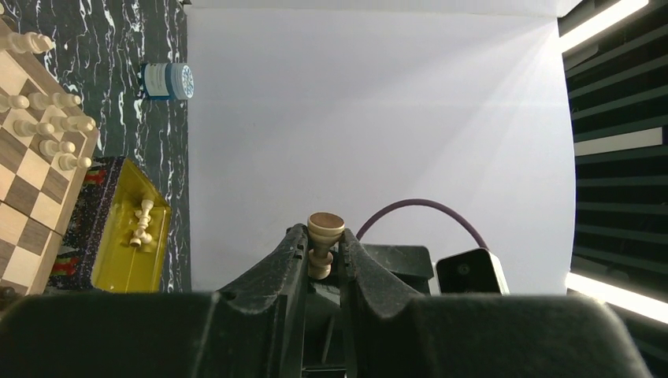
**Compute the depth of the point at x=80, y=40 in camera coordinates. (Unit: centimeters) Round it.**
43 cm

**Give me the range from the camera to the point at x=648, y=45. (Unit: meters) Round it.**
1.96 m

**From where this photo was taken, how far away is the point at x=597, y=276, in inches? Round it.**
96 in

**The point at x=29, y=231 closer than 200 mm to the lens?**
no

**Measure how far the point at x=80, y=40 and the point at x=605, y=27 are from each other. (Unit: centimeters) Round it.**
270 cm

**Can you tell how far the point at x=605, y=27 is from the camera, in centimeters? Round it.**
205 cm

